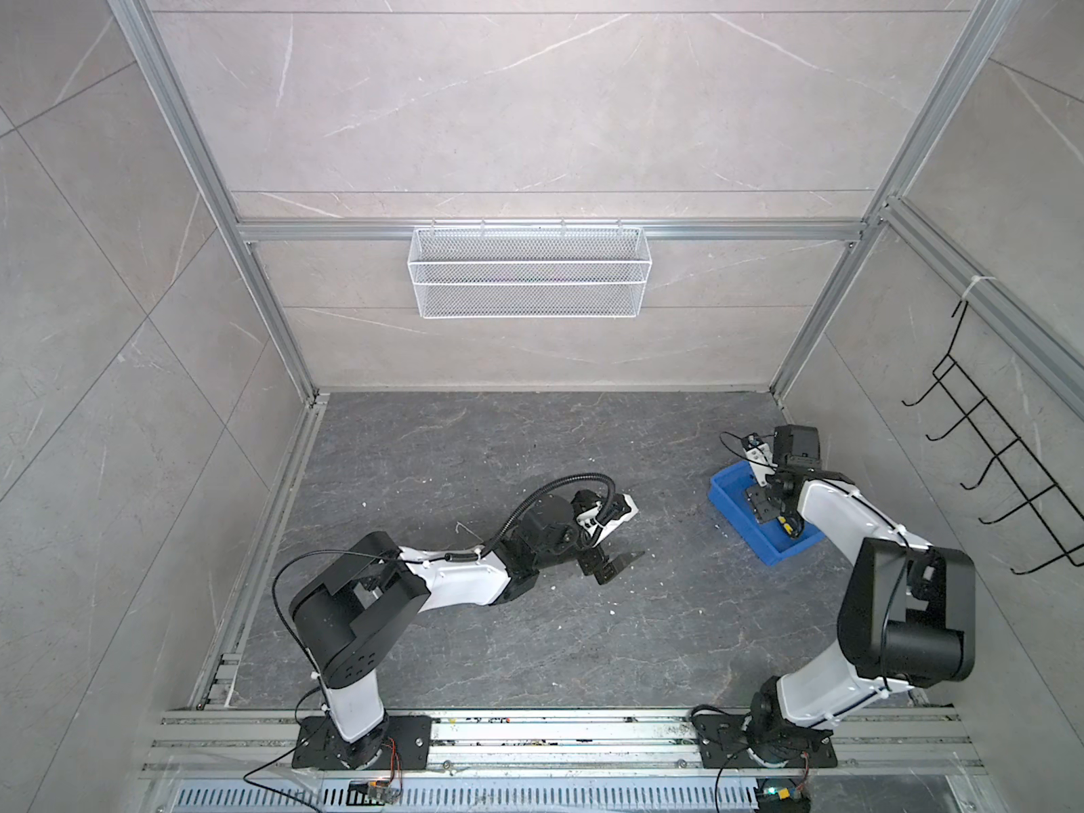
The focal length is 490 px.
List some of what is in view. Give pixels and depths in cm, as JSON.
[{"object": "black wire hook rack", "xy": [1081, 543], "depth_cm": 58.9}, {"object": "white wire mesh basket", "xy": [449, 280], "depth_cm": 95.9}]
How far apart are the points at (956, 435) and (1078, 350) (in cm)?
19.5
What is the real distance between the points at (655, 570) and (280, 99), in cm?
102.5
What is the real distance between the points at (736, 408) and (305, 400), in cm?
107.9
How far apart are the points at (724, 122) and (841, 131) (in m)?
0.202
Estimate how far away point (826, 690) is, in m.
0.560
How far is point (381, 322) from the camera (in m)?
1.118
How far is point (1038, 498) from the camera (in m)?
0.647
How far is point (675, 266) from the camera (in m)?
1.012
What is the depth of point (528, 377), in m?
1.244
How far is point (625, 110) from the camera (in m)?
0.799
